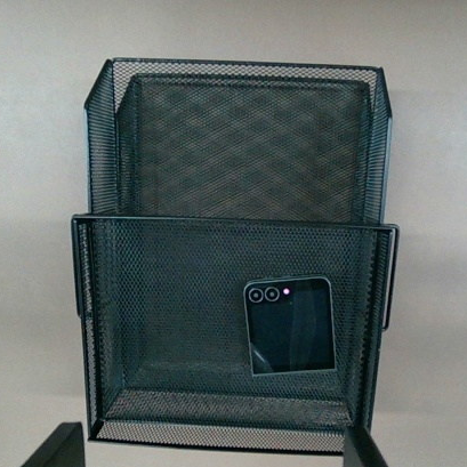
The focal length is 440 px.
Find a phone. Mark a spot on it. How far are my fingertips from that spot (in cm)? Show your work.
Where the fingertips would meet: at (218, 436), depth: about 16.4 cm
Phone: at (291, 336), depth: about 37.5 cm
Forward = object depth - fingertip depth = 37.5 - 16.4 = 21.1 cm
Right of the fingertips: about 4.8 cm
Down from the fingertips: about -0.9 cm
Distance = sqrt(forward^2 + right^2 + down^2) = sqrt(21.1^2 + 4.8^2 + (-0.9)^2) = 21.7 cm
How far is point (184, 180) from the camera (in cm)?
48.5
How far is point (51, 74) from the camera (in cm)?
46.5
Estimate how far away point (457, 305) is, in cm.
50.3
